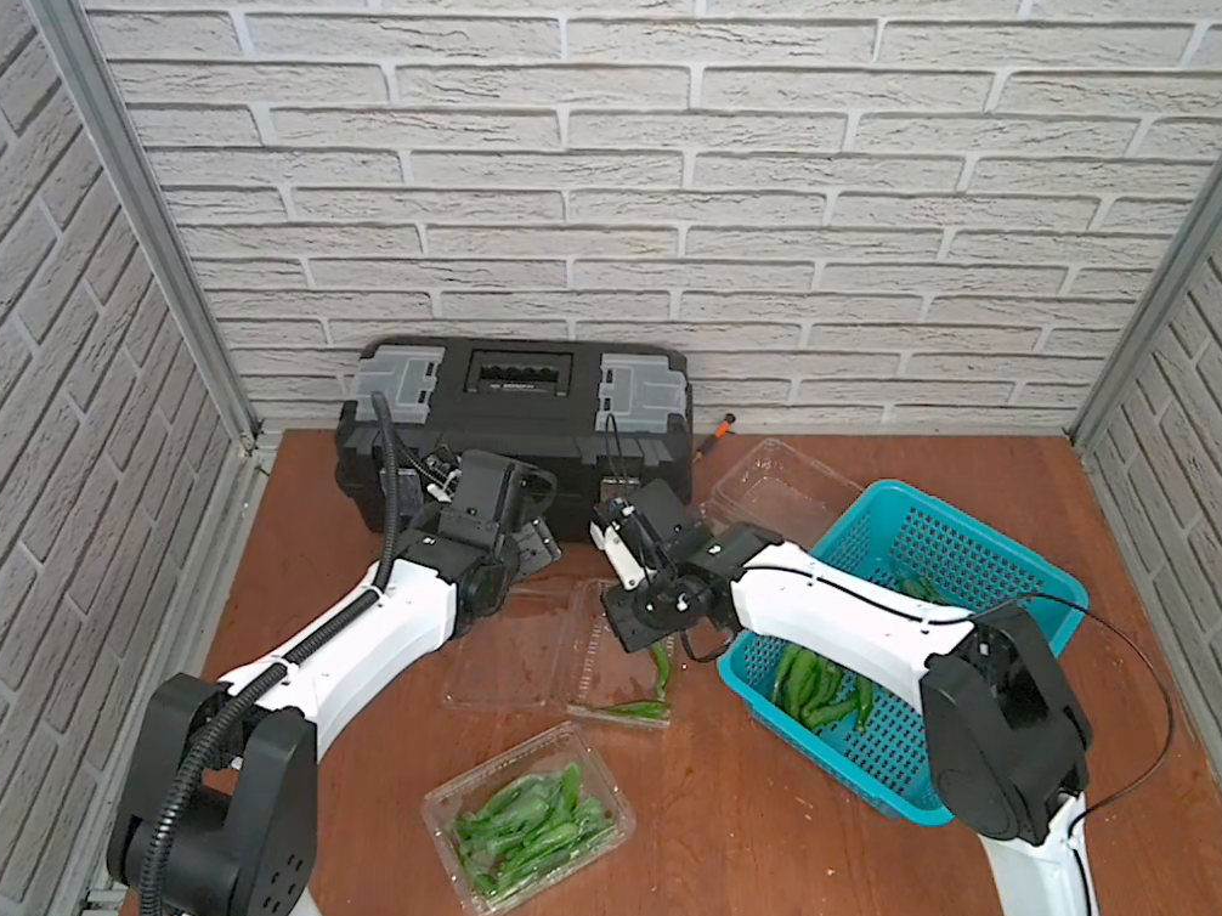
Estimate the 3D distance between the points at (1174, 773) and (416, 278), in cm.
102.6
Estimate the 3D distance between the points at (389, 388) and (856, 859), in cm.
71.5
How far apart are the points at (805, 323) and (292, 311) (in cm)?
66.3
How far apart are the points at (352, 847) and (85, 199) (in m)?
0.71
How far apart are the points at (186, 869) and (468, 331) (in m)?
0.81
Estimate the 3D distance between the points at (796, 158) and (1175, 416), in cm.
56.5
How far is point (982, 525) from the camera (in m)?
1.00
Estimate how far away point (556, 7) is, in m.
0.84
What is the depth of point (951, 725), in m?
0.53
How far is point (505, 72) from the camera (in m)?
0.90
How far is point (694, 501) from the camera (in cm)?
106.1
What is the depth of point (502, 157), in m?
0.97
